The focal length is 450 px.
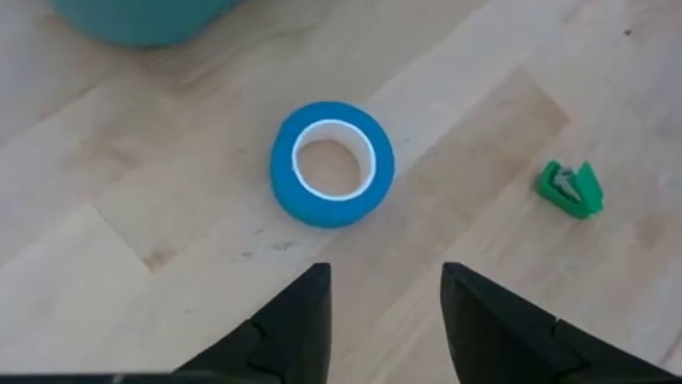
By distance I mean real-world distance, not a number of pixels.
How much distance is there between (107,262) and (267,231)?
0.077 meters

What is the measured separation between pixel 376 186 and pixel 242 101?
88mm

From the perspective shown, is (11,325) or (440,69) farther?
(440,69)

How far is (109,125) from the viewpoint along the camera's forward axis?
0.743ft

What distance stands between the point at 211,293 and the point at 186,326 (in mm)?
19

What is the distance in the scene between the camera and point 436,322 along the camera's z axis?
0.781ft

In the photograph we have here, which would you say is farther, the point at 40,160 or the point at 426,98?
the point at 426,98

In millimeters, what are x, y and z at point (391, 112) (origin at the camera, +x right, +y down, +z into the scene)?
(29, -47, 263)

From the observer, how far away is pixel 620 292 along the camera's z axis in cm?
26.7

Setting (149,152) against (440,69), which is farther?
(440,69)

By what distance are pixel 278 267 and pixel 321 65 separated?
0.390ft

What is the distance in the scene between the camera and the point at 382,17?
0.278 m

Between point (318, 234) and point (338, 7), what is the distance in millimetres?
140

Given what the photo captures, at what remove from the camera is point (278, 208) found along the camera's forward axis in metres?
0.235

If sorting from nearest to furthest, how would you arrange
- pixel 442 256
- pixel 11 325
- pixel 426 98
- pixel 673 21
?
1. pixel 11 325
2. pixel 442 256
3. pixel 426 98
4. pixel 673 21

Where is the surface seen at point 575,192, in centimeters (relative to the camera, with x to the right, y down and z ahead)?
(13.5, 0.0, 25.5)

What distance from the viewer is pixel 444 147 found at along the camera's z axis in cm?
26.5

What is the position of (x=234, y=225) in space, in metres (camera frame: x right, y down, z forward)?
(-0.055, 0.017, 0.228)

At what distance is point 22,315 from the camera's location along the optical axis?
198mm

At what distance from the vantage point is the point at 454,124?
0.270 metres

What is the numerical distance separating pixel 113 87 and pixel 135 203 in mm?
63

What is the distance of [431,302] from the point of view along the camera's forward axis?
240 millimetres

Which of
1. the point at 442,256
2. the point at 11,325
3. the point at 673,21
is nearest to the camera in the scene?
the point at 11,325
